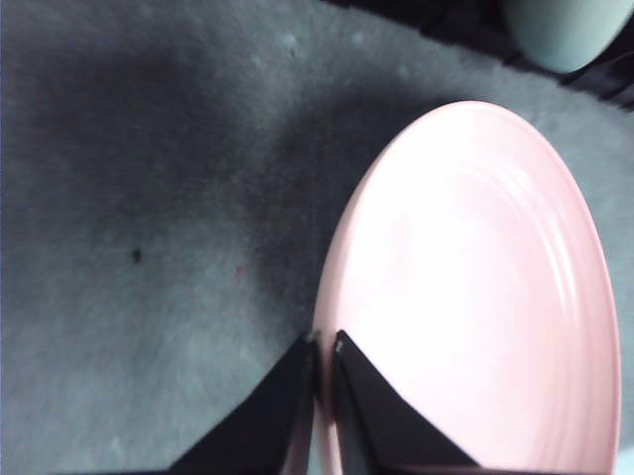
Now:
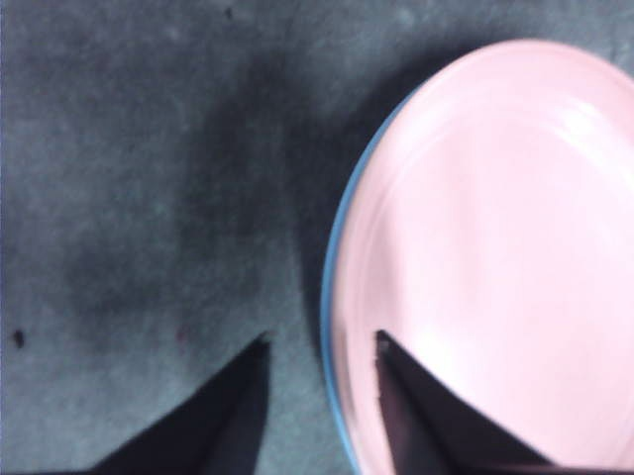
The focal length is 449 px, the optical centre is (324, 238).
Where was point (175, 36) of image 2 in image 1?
[258, 62]
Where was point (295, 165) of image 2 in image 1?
[324, 164]
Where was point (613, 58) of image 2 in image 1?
[533, 121]
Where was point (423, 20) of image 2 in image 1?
[415, 76]
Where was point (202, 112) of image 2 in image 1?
[269, 117]
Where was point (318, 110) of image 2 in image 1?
[342, 128]
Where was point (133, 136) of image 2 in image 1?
[224, 127]
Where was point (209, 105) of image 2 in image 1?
[274, 113]
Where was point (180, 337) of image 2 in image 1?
[239, 271]
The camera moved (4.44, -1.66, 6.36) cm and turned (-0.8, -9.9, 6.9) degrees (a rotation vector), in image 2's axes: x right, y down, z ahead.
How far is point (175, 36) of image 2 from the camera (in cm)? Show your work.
Match in image 1: (258, 62)
Lens distortion: small
Without the rotation = (258, 62) rotated by (0.8, 9.9, -6.9) degrees = (315, 62)
Shift in x = 315 - 175 = 140 px
Pixels from centre = 315 - 324 = -9 px
Depth = (focal length · move right - pixels from centre · move ahead) / shift = (449 · 4.44 - (-9) · 6.36) / 140 = (1993.56 - (-57.24)) / 140 = 2050.8 / 140 = 14.6 cm
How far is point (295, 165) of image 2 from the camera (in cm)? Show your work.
Match in image 1: (324, 164)
Lens distortion: small
Without the rotation = (324, 164) rotated by (0.8, 9.9, -6.9) degrees = (393, 152)
Shift in x = 393 - 295 = 98 px
Pixels from centre = 393 - 324 = 69 px
Depth = (focal length · move right - pixels from centre · move ahead) / shift = (449 · 4.44 - 69 · 6.36) / 98 = (1993.56 - 438.84) / 98 = 1554.72 / 98 = 15.9 cm
